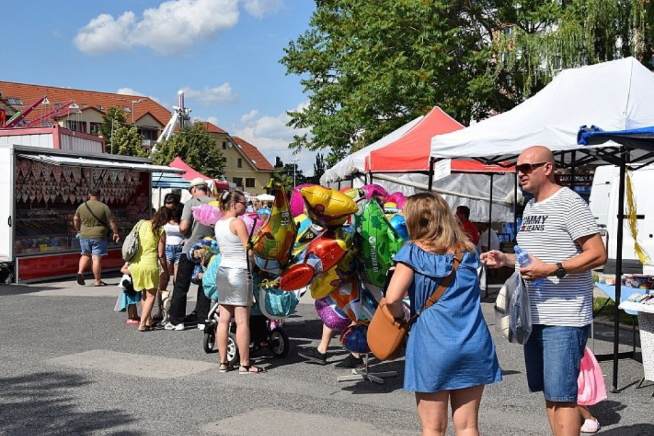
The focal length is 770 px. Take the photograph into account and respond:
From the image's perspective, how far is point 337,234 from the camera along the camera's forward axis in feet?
21.2

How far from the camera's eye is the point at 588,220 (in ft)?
13.6

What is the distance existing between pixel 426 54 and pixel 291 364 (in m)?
16.4

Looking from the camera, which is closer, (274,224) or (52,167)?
(274,224)

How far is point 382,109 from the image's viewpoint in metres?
24.5

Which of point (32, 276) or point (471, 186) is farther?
point (471, 186)

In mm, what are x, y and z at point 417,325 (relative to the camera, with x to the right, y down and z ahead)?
(471, 563, 4008)

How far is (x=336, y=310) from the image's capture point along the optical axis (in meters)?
7.13

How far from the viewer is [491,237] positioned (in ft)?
47.3

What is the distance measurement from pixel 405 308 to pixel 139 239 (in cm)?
538

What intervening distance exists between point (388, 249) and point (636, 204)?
8.01 meters

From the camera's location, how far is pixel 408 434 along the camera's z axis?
17.6 ft

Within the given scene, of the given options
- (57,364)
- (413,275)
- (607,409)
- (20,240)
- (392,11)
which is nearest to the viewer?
(413,275)

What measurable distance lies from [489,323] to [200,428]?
552 centimetres

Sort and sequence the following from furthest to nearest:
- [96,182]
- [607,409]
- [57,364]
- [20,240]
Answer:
[96,182], [20,240], [57,364], [607,409]

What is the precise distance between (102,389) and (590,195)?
12.9 m

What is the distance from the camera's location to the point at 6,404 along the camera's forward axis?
6.20m

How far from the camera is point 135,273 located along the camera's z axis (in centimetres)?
950

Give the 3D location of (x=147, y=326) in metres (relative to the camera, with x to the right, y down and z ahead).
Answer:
(-2.28, 1.38, 9.74)

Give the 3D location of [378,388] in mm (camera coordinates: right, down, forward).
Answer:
(455, 1508, 6789)

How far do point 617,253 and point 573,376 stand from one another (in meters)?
2.99

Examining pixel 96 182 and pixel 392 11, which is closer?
pixel 96 182

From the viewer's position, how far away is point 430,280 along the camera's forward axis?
395 cm
